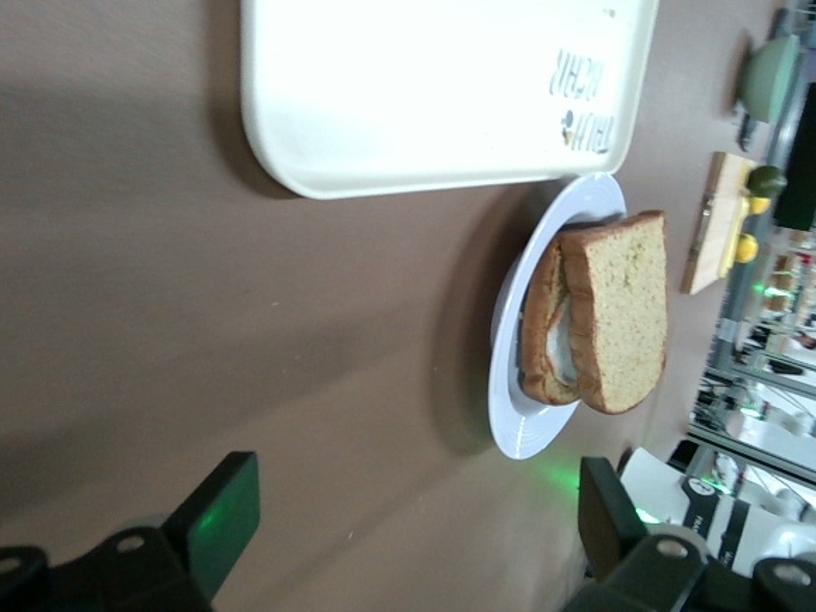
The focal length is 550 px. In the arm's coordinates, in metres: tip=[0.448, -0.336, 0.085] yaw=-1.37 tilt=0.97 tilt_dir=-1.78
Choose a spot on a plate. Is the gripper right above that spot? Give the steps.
Plate: at (526, 425)
Going straight down, the gripper lands at: (236, 382)
Error right in the image: about 0.205 m
Error up in the image: about -0.147 m
Image right, in the arm's axes = (cos(yaw), sin(yaw)) = (cos(-1.37), sin(-1.37)) = (0.199, -0.980)
Image up, in the arm's axes = (-sin(yaw), cos(yaw)) = (0.980, 0.199)
Move = error right * image right + error up * image up = 0.205 * (0.199, -0.980) + (-0.147) * (0.980, 0.199) = (-0.103, -0.230) m
Goal = tip + move = (0.448, -0.336) + (-0.103, -0.230) = (0.345, -0.566) m
Length of the move = sqrt((-0.103)^2 + (-0.230)^2) = 0.252 m
Lined up (within 0.02 m)? 0.252 >= 0.02, so no
